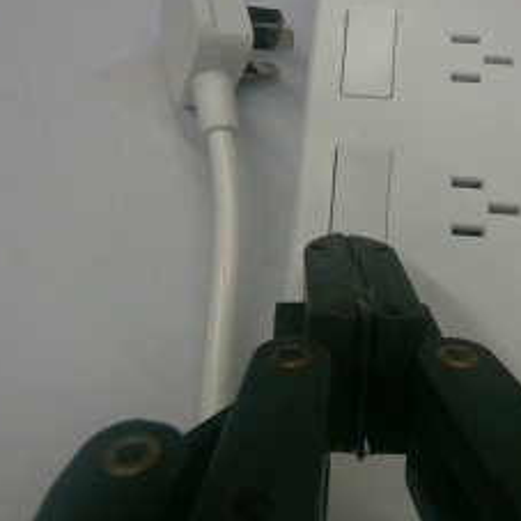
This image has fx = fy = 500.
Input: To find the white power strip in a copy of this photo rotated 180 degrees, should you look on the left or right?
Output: left
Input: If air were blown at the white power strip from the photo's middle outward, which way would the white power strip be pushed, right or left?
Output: right
